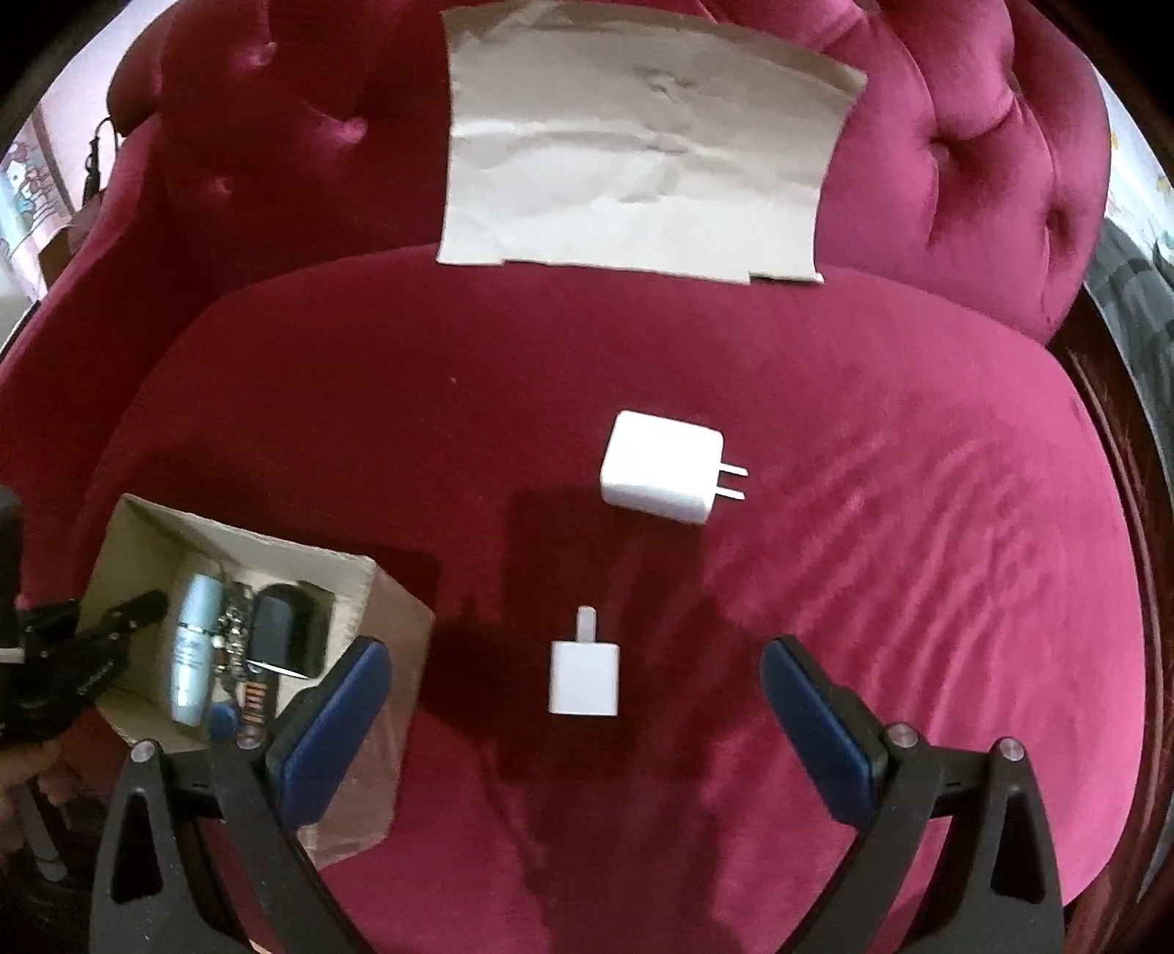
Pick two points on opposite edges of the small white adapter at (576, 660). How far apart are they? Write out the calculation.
Physical size ~ 2.7 cm
Edges: (550, 660), (618, 662)
Size in pixels = sqrt((618 - 550)**2 + (662 - 660)**2) = 68 px
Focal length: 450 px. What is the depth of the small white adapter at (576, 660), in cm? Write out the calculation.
Depth = focal length * physical size / size in pixels = 450 * 2.7 / 68 = 17.9 cm
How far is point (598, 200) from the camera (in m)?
0.297
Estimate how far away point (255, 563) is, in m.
0.190
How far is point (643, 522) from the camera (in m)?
0.218
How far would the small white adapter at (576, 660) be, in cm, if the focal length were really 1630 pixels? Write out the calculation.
Depth = focal length * physical size / size in pixels = 1630 * 2.7 / 68 = 64.7 cm
